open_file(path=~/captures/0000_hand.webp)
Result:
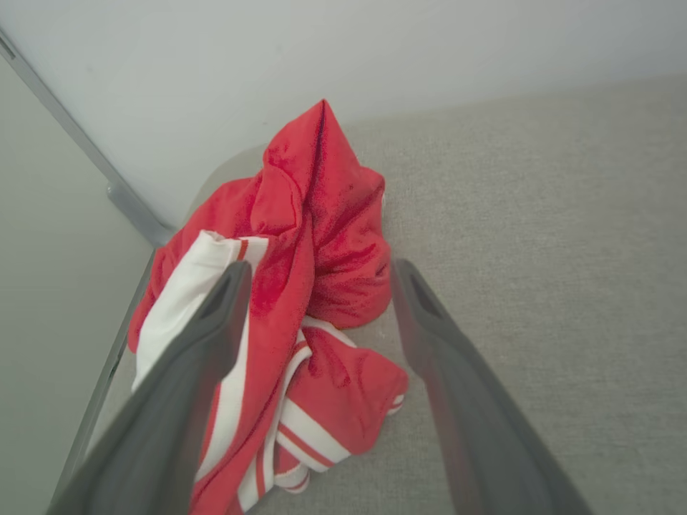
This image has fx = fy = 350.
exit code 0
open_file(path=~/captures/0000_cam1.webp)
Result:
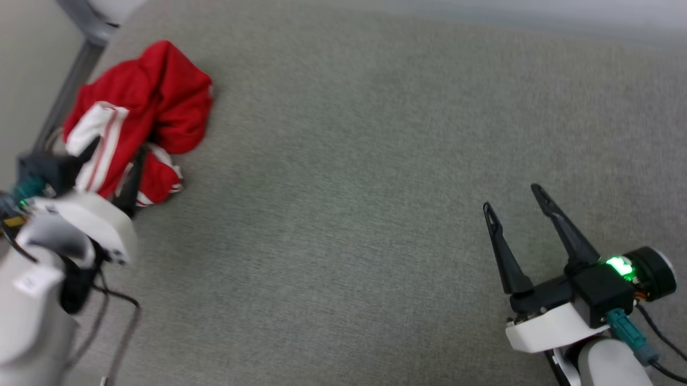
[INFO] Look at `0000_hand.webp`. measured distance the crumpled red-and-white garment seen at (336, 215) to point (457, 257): 9.0 cm
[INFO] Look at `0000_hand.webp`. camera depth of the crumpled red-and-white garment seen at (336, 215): 21.1 cm
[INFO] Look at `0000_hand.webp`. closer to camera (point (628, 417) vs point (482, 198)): point (628, 417)
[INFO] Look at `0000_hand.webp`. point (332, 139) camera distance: 21.1 cm
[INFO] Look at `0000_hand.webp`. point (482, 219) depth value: 25.4 cm
